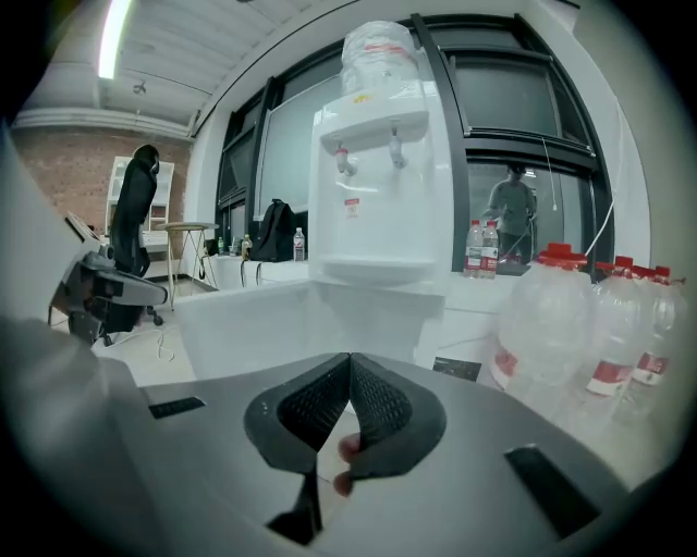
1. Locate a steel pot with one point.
Not in this picture.
